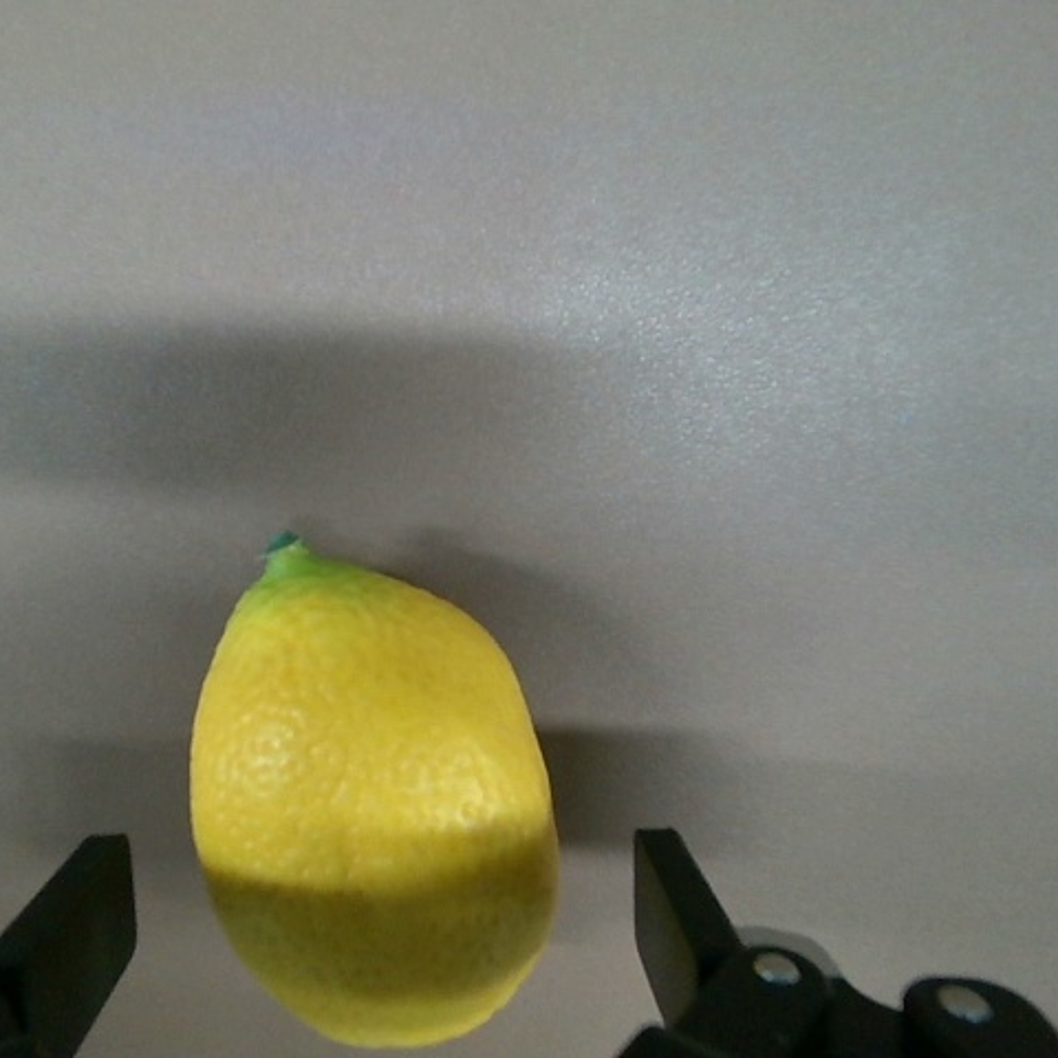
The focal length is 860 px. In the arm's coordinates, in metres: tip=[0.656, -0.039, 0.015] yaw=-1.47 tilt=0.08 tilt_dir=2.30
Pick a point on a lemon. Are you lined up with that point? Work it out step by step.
Lemon: pixel (371, 794)
Where the gripper would land: (385, 842)
Error right in the image ~ 0.003 m
Error up in the image ~ 0.028 m
Image right, in the arm's axes = (cos(yaw), sin(yaw)) = (cos(-1.47), sin(-1.47)) = (0.101, -0.995)
Image up, in the arm's axes = (-sin(yaw), cos(yaw)) = (0.995, 0.101)
Move = error right * image right + error up * image up = 0.003 * (0.101, -0.995) + 0.028 * (0.995, 0.101) = (0.028, 0.000) m
New position = tip + move = (0.656, -0.039) + (0.028, 0.000) = (0.684, -0.039) m
Length of the move = sqrt(0.028**2 + 0.000**2) = 0.028 m
Lined up (within 0.02 m)? 0.028 >= 0.02, so no
